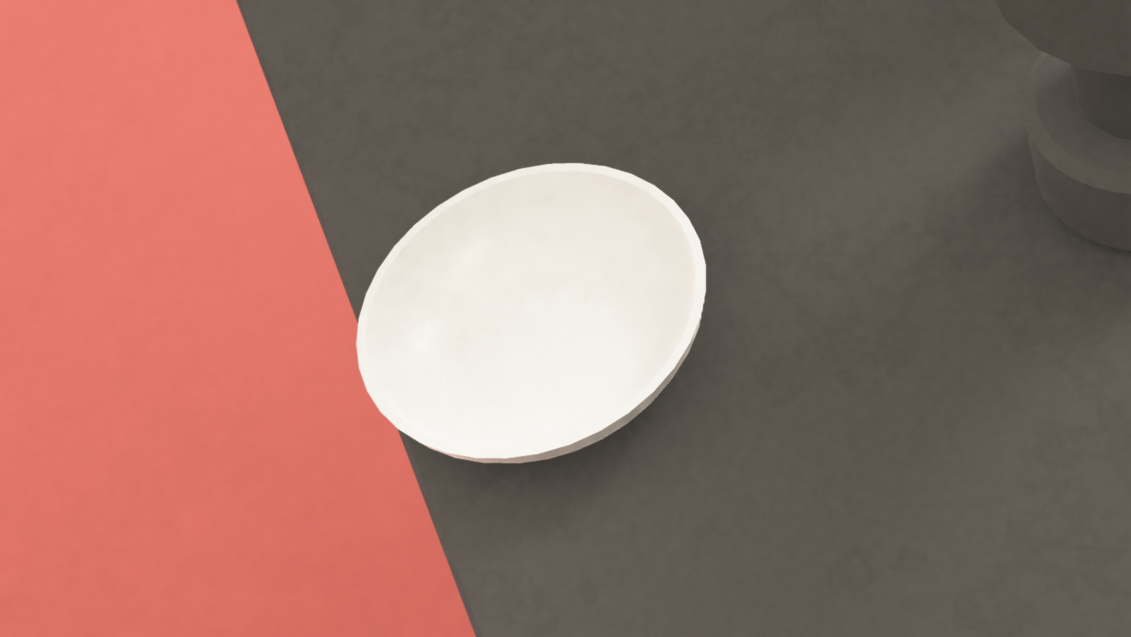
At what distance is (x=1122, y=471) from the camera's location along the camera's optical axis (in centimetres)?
66.9

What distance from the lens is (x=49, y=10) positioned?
211.8 cm

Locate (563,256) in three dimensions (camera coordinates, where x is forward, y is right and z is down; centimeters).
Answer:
(76.5, -0.1, -1.9)

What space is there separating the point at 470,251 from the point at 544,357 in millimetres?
47

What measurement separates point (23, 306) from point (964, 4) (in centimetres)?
125.6

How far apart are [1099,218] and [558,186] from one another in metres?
0.168

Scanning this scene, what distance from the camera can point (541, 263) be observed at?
30.17 inches

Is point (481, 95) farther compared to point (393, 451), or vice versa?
point (393, 451)

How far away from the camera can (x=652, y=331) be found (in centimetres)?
73.8

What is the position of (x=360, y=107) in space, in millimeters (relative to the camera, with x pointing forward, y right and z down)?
(838, -71, -73)

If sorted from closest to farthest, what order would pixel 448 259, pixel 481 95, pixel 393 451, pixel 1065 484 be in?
1. pixel 1065 484
2. pixel 448 259
3. pixel 481 95
4. pixel 393 451

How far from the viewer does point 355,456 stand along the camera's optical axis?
1.729m

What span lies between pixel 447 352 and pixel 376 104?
121 mm

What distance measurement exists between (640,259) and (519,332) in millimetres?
44

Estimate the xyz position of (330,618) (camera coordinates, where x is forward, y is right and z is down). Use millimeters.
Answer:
(1652, -159, 203)

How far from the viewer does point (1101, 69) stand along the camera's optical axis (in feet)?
2.156

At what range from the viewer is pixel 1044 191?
72.2cm

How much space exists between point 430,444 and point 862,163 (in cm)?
16.6

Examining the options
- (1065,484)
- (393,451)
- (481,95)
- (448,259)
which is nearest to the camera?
(1065,484)

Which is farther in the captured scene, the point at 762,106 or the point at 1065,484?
the point at 762,106

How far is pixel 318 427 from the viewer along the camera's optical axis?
1.754m

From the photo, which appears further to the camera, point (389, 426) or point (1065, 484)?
point (389, 426)

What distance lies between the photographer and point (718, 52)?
31.74 inches
